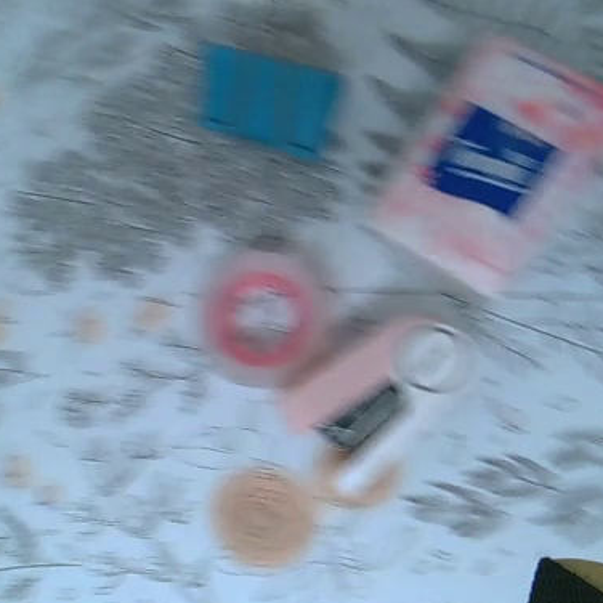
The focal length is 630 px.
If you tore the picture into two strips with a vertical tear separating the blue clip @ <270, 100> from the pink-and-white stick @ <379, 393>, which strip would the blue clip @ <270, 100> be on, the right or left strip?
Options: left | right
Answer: left
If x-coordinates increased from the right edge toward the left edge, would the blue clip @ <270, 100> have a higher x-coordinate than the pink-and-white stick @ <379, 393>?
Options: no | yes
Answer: yes
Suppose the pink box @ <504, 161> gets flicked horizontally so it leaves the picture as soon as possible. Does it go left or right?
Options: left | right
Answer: right
